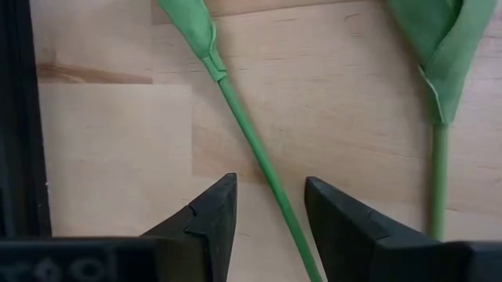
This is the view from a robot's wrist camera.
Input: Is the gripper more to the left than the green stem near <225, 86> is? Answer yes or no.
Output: No.
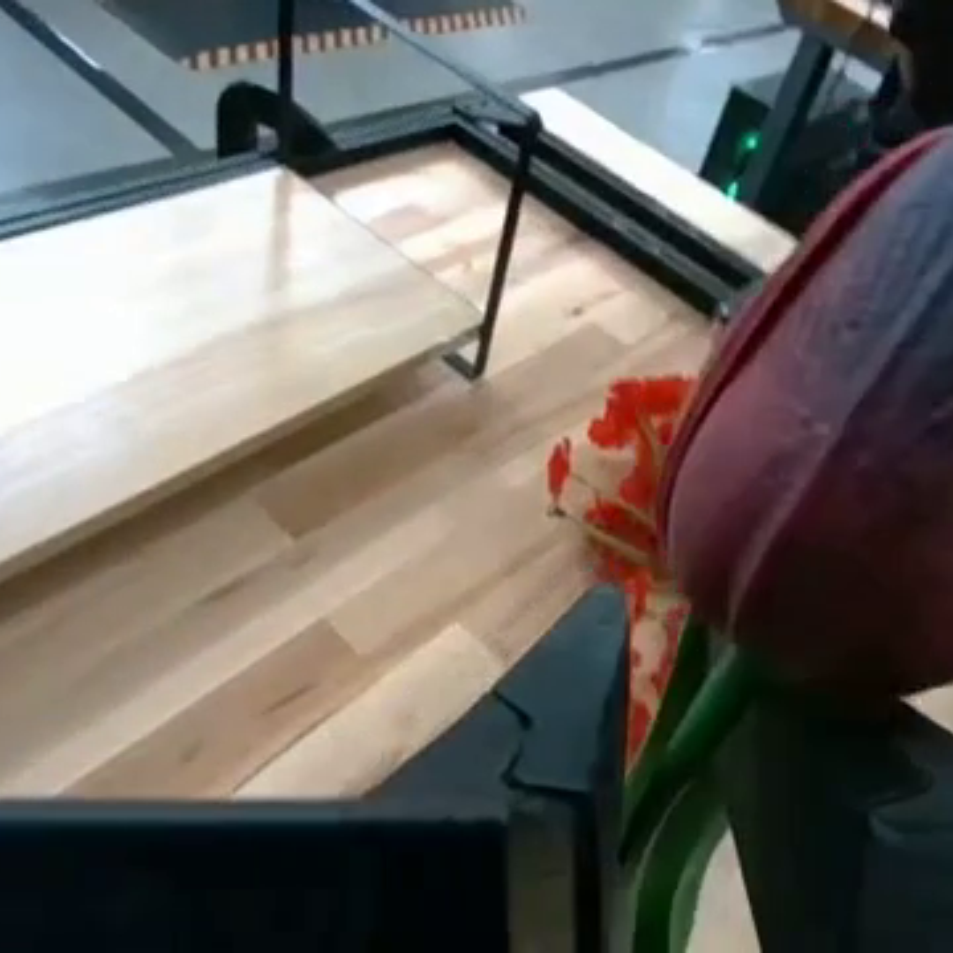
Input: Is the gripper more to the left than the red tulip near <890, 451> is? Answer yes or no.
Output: Yes.
